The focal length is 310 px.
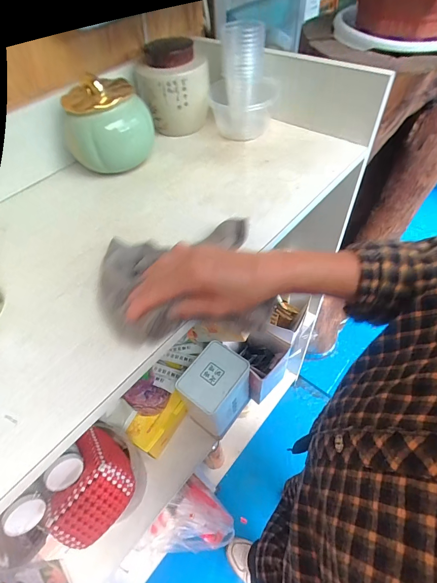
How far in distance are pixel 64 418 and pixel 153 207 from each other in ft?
0.969

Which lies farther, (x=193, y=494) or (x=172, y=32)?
(x=193, y=494)

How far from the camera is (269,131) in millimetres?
565

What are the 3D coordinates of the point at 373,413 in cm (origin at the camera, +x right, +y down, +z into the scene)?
(11.6, 9.2, 23.5)

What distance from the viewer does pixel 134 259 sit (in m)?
0.352

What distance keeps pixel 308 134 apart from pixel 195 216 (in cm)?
27.3

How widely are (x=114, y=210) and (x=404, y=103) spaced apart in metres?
0.476

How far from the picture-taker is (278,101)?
56.4cm

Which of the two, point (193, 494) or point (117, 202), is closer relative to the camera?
point (117, 202)

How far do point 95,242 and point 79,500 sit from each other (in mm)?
377

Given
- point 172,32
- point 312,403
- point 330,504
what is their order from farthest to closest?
point 312,403, point 172,32, point 330,504

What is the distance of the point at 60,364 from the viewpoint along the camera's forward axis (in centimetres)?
31.4

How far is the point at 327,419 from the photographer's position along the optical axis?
1.014ft

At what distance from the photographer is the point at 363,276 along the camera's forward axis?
298 mm

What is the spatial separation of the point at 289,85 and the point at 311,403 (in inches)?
45.21

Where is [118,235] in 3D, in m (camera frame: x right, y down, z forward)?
(-0.134, -0.075, 0.423)

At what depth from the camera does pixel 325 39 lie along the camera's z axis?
530 millimetres

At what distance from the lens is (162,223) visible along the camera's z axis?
43.3 centimetres

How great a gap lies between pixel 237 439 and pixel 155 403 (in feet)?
1.924

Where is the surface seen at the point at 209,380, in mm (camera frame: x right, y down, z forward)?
(-17, 170, 599)

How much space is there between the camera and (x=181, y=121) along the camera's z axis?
0.549 m

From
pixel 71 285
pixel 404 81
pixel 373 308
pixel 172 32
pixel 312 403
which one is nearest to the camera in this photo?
pixel 373 308

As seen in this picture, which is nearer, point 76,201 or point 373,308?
point 373,308
